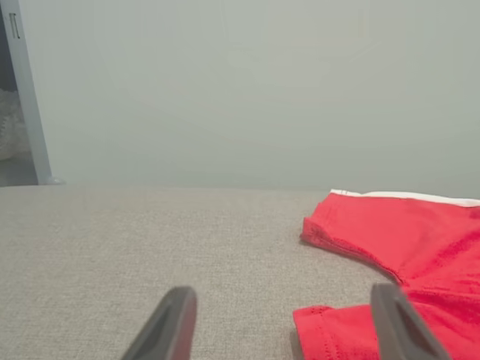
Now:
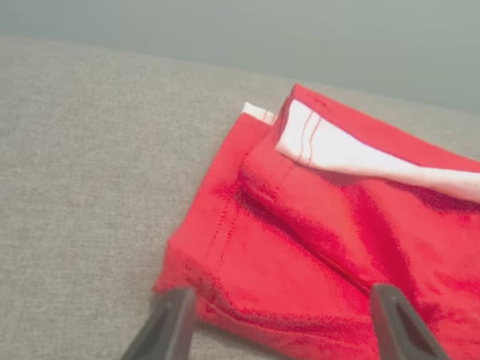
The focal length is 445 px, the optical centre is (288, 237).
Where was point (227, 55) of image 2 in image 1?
[326, 185]
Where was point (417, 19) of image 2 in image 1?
[470, 139]
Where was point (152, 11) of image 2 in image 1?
[272, 163]
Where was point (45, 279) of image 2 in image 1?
[244, 287]
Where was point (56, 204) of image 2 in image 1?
[244, 259]
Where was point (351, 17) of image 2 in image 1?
[416, 146]
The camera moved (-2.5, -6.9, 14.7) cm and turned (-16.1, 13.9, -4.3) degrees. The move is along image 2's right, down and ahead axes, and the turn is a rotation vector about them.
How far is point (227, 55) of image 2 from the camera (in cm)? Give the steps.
In image 1: (326, 185)
Lens distortion: small
With the camera's turn undone = (326, 185) rotated by (16.1, -13.9, 4.3) degrees = (225, 48)
Disparity in y = 48 - 55 = -7 px, too small to triangulate
Depth by eye ~ 56.8 cm
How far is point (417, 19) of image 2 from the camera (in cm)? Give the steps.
In image 1: (470, 139)
Lens distortion: small
With the camera's turn undone = (470, 139) rotated by (16.1, -13.9, 4.3) degrees = (376, 19)
Disparity in x = 376 - 417 = -41 px
Pixels from centre = 376 - 288 = 88 px
Depth = (focal length * move right - pixels from centre * move ahead) / disparity = (445 * (-2.5) - 88 * 14.7) / (-41) = (-1112.5 - 1293.6) / (-41) = -2406.1 / (-41) = 58.7 cm
